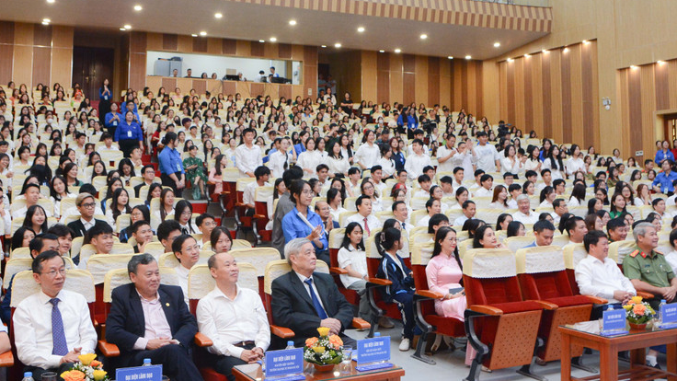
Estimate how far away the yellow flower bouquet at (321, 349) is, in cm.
290.4
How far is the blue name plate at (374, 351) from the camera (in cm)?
298.6
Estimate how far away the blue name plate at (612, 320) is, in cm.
363.1
